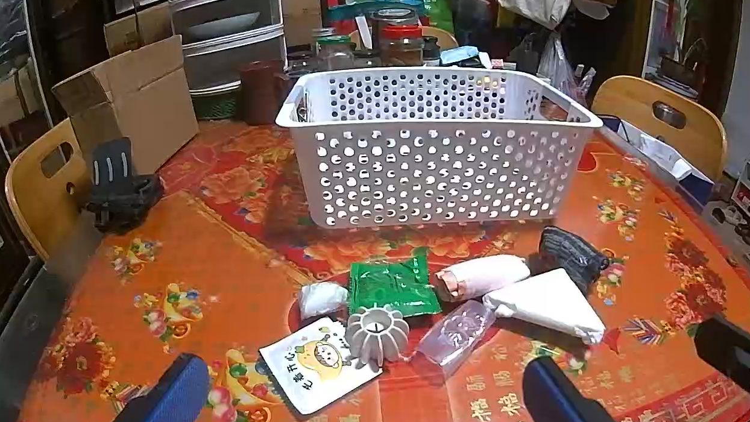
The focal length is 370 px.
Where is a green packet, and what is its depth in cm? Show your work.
Pixel: (400, 286)
Edge pixels: (349, 298), (428, 280)
Span in the image = sqrt((428 - 349)^2 + (298 - 280)^2) = 81 px
Actual span ≈ 6.6 cm
Distance from the camera = focal length * actual span / span in the image = 370 * 6.6 / 81 = 30.1 cm
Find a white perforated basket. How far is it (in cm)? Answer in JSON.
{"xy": [390, 144], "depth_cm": 30.0}
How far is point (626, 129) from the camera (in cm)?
70.2
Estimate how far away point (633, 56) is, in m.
1.557
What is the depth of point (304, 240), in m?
0.374
